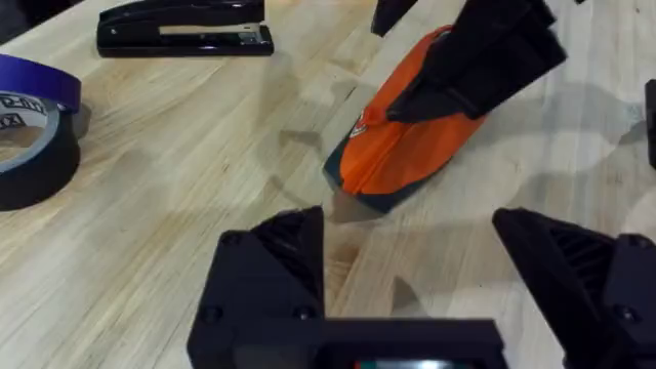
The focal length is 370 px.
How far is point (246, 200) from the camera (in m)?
0.337
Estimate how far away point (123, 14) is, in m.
0.367
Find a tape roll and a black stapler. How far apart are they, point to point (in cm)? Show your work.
Tape roll: at (39, 90), depth ≈ 27.5 cm
Black stapler: at (149, 27), depth ≈ 38.2 cm
Offset across the image ≈ 9.8 cm
Depth offset = 38.2 − 27.5 = 10.7 cm
Distance = √(offset across the image² + depth offset²) = √(9.8² + 10.7²) = 14.5 cm
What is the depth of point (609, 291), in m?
0.111
